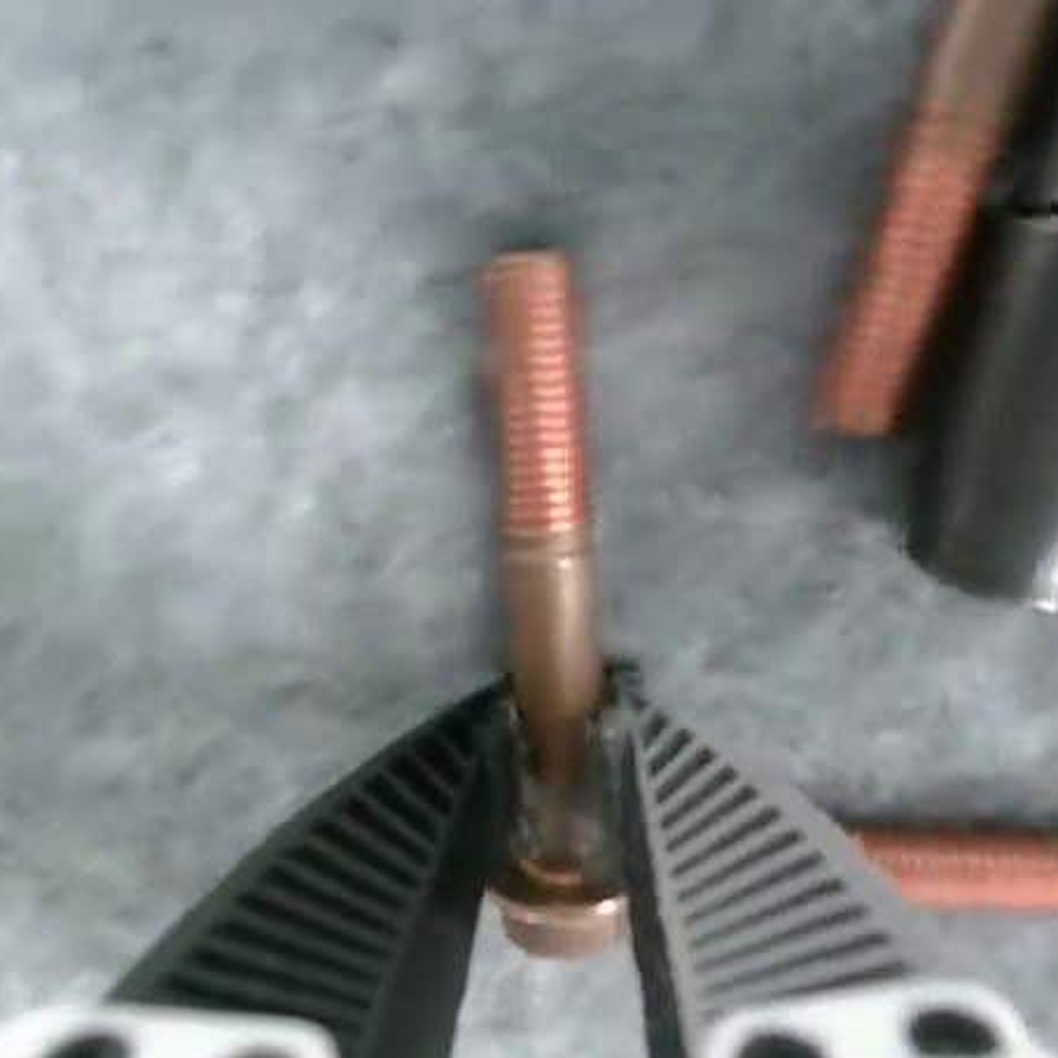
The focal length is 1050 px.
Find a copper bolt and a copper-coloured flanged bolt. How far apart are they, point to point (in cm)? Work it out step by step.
Copper bolt: at (977, 68), depth ≈ 10.6 cm
Copper-coloured flanged bolt: at (557, 893), depth ≈ 12.4 cm
Difference across the image ≈ 9.8 cm
Depth difference = 12.4 − 10.6 = 1.8 cm
Straight-line distance = √(difference across the image² + depth difference²) = √(9.8² + 1.8²) = 10.0 cm
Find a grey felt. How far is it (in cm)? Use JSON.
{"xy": [157, 484], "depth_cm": 12.7}
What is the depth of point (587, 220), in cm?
11.4
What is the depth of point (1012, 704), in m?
0.128
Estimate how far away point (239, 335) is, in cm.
12.0
